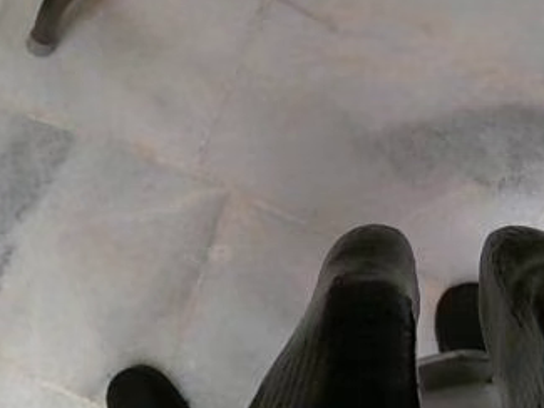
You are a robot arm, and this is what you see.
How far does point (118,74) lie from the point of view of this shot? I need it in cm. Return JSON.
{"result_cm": 73.0}
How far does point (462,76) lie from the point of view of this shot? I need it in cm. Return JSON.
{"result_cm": 62.7}
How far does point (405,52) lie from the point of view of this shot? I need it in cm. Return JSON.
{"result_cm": 64.4}
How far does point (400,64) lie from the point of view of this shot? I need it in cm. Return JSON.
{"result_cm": 64.5}
